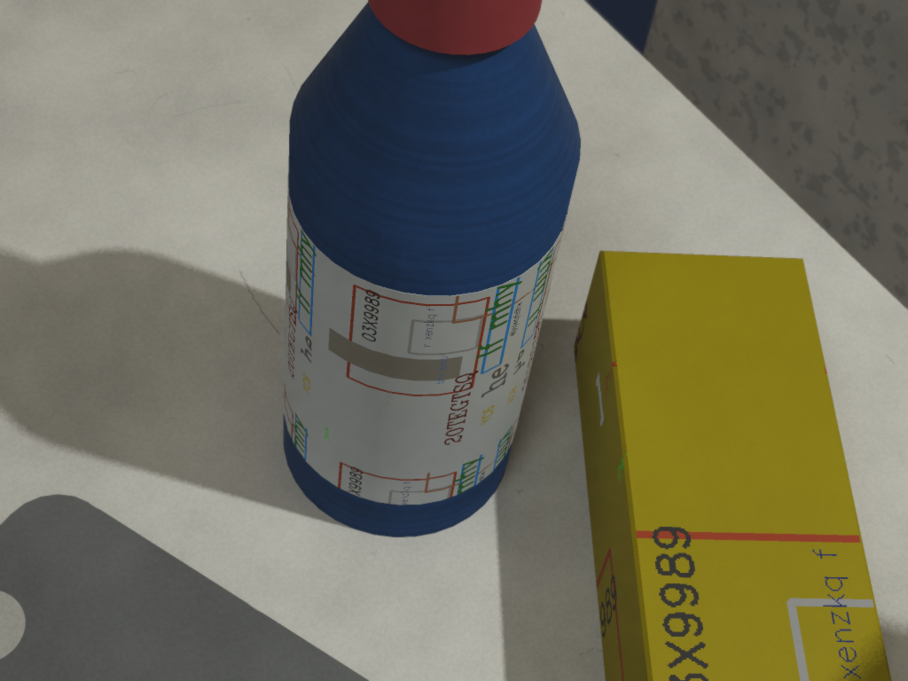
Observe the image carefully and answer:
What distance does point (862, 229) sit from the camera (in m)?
0.73

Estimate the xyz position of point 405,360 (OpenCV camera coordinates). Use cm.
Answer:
(-0.9, 0.4, 30.7)

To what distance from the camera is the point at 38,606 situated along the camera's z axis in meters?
0.34

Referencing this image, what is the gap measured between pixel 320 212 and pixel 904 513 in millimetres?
177

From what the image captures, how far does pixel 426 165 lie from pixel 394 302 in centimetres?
3.2

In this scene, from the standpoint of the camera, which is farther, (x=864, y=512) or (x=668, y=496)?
(x=864, y=512)

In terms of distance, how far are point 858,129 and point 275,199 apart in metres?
0.37

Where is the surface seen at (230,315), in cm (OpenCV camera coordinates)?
(-5.7, -0.6, 39.7)

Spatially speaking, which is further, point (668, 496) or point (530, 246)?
point (668, 496)

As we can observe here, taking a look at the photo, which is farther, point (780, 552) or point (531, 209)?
point (780, 552)

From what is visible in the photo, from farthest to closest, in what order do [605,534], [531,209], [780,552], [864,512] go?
1. [864,512]
2. [605,534]
3. [780,552]
4. [531,209]

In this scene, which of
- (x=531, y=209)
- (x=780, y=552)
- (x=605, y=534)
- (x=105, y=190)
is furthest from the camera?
(x=105, y=190)

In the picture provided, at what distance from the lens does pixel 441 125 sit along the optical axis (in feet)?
0.88

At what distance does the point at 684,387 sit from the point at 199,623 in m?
0.12

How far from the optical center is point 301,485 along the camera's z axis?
367mm

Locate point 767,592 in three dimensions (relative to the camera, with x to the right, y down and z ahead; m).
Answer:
(0.064, 0.051, 0.318)

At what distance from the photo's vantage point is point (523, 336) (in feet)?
1.04

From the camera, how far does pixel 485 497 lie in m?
0.37

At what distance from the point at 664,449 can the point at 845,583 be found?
4.6cm

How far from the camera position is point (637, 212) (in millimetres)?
431

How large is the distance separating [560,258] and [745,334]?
7.5 cm

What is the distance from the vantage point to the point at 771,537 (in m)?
0.33

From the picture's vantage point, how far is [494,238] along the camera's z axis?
0.921 ft
